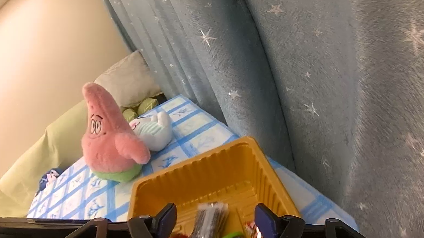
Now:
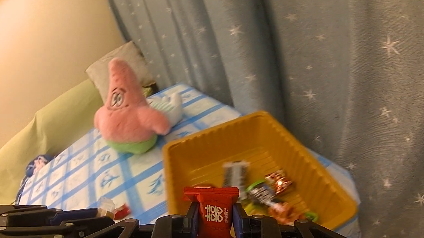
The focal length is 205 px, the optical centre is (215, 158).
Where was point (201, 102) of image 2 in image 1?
[194, 118]
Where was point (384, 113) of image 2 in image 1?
[408, 143]
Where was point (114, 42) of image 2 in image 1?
[121, 52]
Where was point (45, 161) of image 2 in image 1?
[57, 175]
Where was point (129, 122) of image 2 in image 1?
[106, 152]
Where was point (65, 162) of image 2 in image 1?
[65, 183]
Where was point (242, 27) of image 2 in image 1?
[212, 31]
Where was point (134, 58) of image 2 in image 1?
[139, 69]
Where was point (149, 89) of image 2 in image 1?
[155, 100]
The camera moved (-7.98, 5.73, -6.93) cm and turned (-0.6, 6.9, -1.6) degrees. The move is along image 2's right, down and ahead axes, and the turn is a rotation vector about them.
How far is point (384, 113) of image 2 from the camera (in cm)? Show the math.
In image 1: (408, 143)
Lens distortion: too large to triangulate
Depth: about 22.6 cm
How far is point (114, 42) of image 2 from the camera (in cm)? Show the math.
In image 1: (121, 52)
Lens distortion: too large to triangulate
Depth: about 129.9 cm
